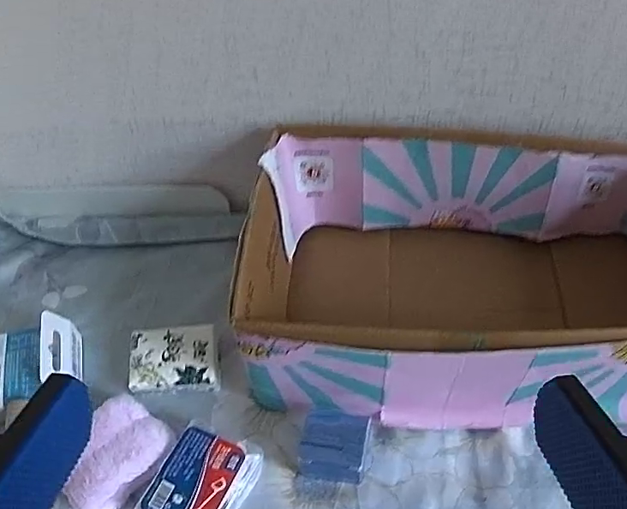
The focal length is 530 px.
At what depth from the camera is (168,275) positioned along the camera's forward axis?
44.6 cm

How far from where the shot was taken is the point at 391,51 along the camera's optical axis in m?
0.335

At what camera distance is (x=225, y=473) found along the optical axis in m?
0.297

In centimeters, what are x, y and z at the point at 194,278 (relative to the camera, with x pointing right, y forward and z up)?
(-10.2, 44.1, -2.1)

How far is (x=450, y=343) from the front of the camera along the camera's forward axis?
258mm

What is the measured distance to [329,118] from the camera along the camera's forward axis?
14.90 inches

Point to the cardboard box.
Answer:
(481,383)

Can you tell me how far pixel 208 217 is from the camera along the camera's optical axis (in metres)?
0.468

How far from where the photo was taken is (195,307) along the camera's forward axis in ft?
1.372

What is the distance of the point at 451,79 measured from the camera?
340 millimetres

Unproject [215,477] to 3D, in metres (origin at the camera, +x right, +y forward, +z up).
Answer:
(-0.059, 0.295, -0.136)
